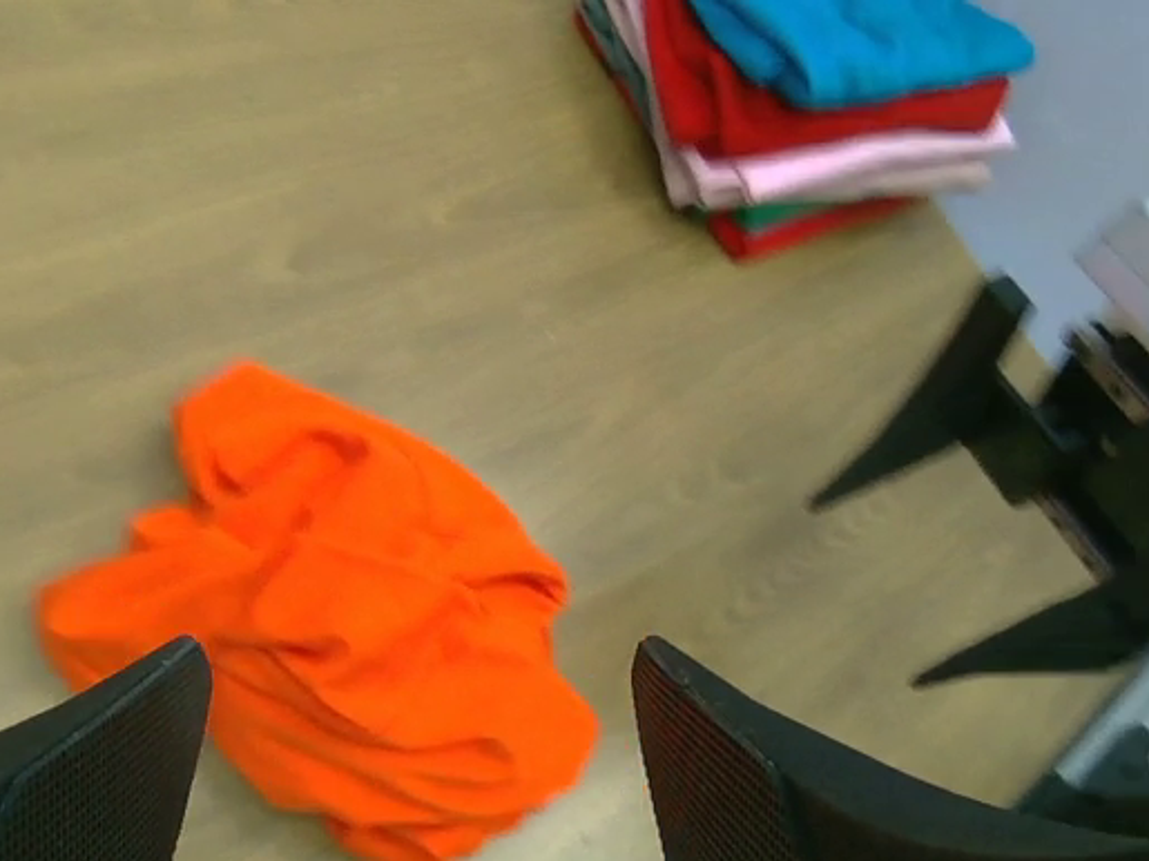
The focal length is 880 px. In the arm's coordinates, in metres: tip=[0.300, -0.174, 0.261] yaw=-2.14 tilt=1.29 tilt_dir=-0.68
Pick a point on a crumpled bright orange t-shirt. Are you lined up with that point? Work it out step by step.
Crumpled bright orange t-shirt: pixel (335, 603)
Where the gripper would land if lowered straight down: (224, 806)
Gap right in the image ≈ 0.019 m
Gap up in the image ≈ 0.059 m
Image right, in the arm's axes = (cos(yaw), sin(yaw)) = (cos(-2.14), sin(-2.14)) = (-0.539, -0.842)
Image up, in the arm's axes = (-sin(yaw), cos(yaw)) = (0.842, -0.539)
Move = gap right · image right + gap up · image up = 0.019 · (-0.539, -0.842) + 0.059 · (0.842, -0.539) = (0.039, -0.048) m
Goal = tip + move = (0.300, -0.174) + (0.039, -0.048) = (0.339, -0.222) m
Length of the move = √(0.039² + (-0.048)²) = 0.062 m
Lined up (within 0.02 m)? 0.062 ≥ 0.02, so no
